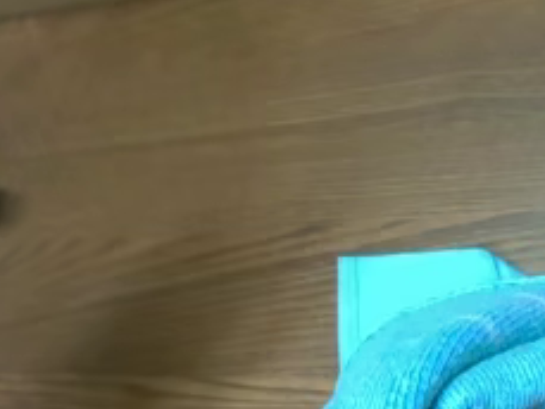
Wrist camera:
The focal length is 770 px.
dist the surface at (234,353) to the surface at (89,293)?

15.8 centimeters

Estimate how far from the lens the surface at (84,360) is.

68.6 centimeters

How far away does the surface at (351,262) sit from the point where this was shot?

60.4 centimeters

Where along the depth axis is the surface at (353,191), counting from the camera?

62.7 centimeters

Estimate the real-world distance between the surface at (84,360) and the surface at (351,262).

24.4 centimeters

